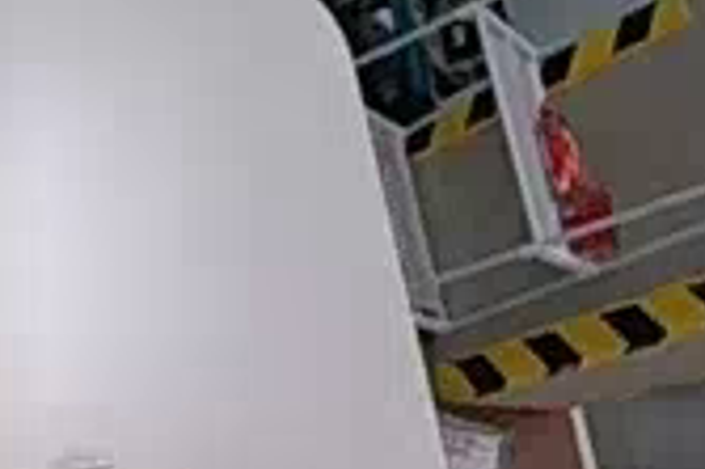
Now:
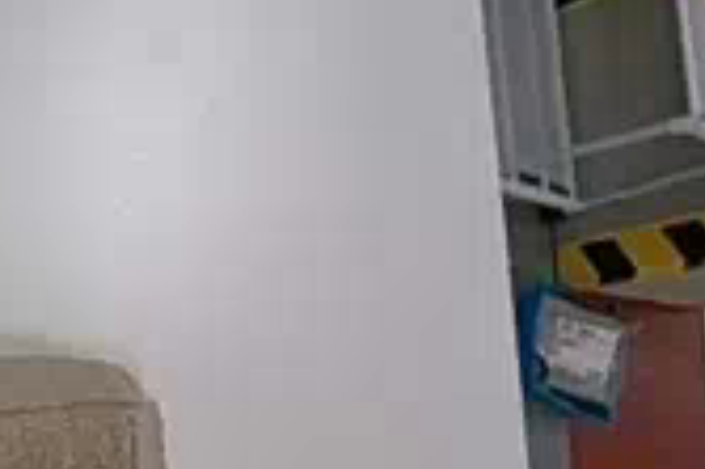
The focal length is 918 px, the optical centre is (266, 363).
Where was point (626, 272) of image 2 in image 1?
[498, 383]
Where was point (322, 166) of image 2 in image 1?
[287, 303]
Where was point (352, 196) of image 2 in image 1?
[309, 323]
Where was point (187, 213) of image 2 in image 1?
[204, 342]
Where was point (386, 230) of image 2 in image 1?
[335, 346]
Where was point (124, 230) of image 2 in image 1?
[166, 357]
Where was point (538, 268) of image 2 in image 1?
hidden
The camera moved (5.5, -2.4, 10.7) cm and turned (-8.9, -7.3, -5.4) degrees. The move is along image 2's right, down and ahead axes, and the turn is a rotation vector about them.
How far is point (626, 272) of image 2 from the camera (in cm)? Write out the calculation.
Same point in image 1: (498, 383)
Lens distortion: small
With the camera's turn undone = (498, 383) rotated by (8.9, 7.3, 5.4) degrees = (633, 266)
Disparity in x = 633 - 626 = 7 px, too small to triangulate
Depth ~ 200.3 cm
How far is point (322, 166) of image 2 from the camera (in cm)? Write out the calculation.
Same point in image 1: (287, 303)
Lens distortion: small
With the camera's turn undone = (287, 303) rotated by (8.9, 7.3, 5.4) degrees = (420, 164)
Disparity in x = 420 - 322 = 98 px
Pixels from centre = 420 - 266 = 154 px
Depth = (focal length * move right - pixels from centre * move ahead) / disparity = (918 * 5.5 - 154 * 10.7) / 98 = (5049 - 1647.8) / 98 = 3401.2 / 98 = 34.7 cm
